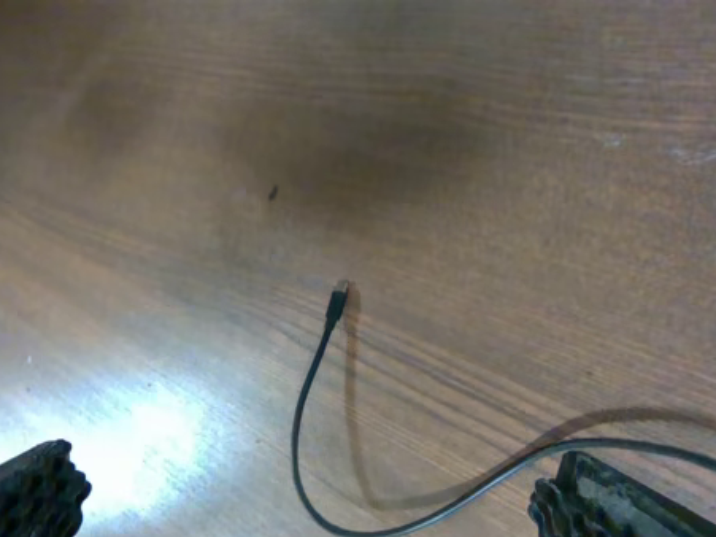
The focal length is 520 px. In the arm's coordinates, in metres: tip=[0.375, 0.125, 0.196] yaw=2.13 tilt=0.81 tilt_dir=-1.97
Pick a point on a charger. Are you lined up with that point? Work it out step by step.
Charger: pixel (296, 450)
Where the gripper would land if lowered straight down: (523, 421)
Error right in the image ≈ -0.143 m
Error up in the image ≈ -0.023 m
Image right, in the arm's axes = (cos(yaw), sin(yaw)) = (cos(2.13), sin(2.13)) = (-0.531, 0.848)
Image up, in the arm's axes = (-sin(yaw), cos(yaw)) = (-0.848, -0.531)
Move = error right × image right + error up × image up = -0.143 × (-0.531, 0.848) + (-0.023) × (-0.848, -0.531) = (0.095, -0.109) m
New position = tip + move = (0.375, 0.125) + (0.095, -0.109) = (0.470, 0.016) m
Distance to move = √(0.095² + (-0.109)²) = 0.145 m
Lined up (within 0.02 m)? 0.145 ≥ 0.02, so no
